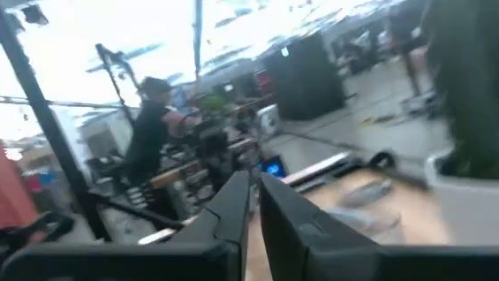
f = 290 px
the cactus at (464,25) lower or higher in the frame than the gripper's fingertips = higher
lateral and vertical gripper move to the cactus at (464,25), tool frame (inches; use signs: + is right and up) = [8.1, 2.4]
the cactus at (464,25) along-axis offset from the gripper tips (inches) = 7.2
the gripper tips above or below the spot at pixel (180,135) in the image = below
